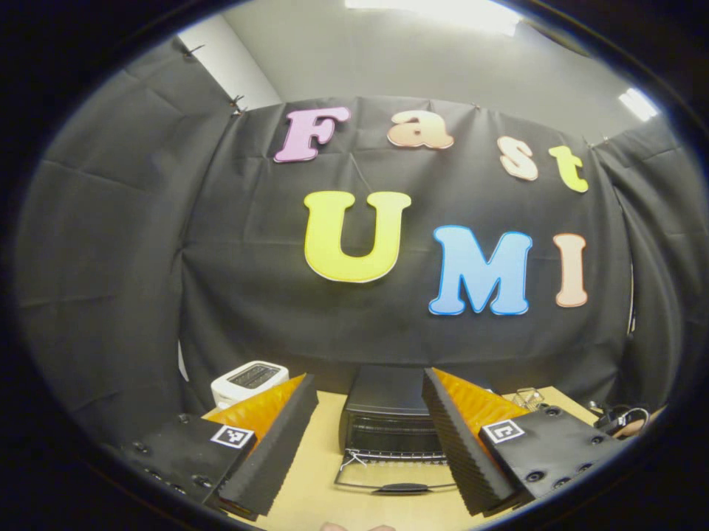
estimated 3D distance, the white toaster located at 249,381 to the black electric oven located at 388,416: 13.9 in
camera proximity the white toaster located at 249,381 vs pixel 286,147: the white toaster located at 249,381
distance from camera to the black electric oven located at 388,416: 13.9 in
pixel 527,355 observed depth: 24.4 in
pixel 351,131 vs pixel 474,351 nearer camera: pixel 474,351
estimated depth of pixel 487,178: 29.8 in
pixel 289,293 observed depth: 29.5 in
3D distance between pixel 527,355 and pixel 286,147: 52.4 in
